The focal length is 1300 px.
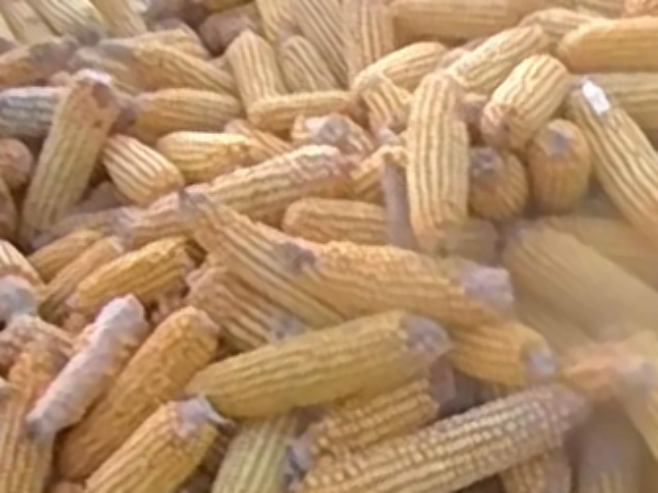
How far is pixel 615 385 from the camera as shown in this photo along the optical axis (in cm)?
80.2

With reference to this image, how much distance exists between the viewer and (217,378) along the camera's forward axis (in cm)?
89.8

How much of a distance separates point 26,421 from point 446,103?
0.371 metres

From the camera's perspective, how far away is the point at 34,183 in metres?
1.171

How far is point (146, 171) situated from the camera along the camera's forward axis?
1113mm

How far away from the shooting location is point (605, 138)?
3.183 feet

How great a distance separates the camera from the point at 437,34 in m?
1.223

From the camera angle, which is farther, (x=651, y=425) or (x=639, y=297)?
(x=639, y=297)

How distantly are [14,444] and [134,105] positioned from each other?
405 mm

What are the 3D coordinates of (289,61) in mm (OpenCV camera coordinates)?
(-37, -180, 1276)

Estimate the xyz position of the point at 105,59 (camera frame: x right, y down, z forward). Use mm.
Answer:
(-206, -173, 1230)

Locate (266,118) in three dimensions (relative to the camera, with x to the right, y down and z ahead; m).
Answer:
(-0.055, -0.115, 1.179)

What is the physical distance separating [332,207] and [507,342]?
17.9cm

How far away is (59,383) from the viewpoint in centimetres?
90.5

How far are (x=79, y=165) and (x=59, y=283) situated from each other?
18.7 centimetres

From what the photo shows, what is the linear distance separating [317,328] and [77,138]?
36.4cm

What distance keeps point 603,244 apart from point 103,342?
0.372 metres

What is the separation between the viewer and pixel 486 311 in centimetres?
86.4

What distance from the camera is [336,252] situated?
2.914 feet
